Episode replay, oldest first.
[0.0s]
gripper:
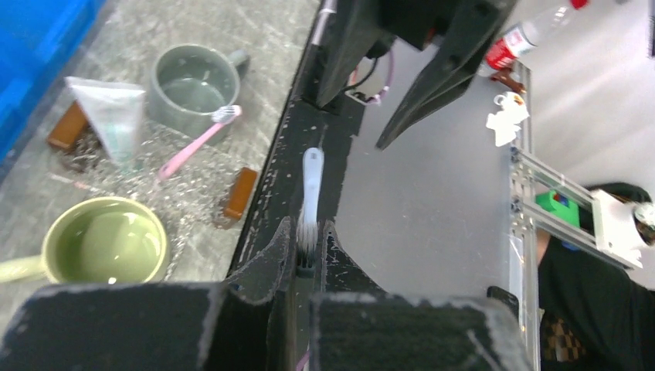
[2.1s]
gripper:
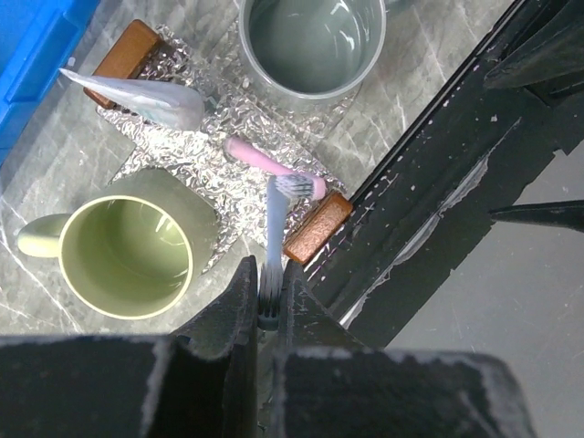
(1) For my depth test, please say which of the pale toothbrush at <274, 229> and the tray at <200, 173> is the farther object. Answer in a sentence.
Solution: The tray is further away.
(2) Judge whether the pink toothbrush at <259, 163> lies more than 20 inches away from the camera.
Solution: no
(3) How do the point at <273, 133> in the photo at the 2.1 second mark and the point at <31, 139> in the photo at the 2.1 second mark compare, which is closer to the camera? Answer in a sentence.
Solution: It looks like the point at <273, 133> in the photo at the 2.1 second mark is nearer.
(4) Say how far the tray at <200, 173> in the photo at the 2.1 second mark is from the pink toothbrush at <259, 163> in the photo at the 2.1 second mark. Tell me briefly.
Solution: About 2.2 inches.
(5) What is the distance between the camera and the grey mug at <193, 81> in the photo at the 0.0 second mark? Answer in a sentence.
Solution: It's 17.6 inches away.
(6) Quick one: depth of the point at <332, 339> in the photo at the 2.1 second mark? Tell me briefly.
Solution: Roughly 3.0 inches.
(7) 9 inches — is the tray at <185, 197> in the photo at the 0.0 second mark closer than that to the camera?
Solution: no
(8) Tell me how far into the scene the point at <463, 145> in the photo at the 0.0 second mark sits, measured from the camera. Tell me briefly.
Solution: Somewhere near 26.6 inches.
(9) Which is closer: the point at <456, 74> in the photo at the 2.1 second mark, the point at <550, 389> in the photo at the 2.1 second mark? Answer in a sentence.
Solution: I'd say the point at <456, 74> in the photo at the 2.1 second mark.
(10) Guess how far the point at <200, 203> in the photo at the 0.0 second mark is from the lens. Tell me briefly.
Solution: Looks like 16.5 inches.
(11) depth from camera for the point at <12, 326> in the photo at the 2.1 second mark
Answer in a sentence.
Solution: It's about 14.6 inches away.
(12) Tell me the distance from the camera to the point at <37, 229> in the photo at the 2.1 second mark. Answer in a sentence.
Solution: That's 11.1 inches.
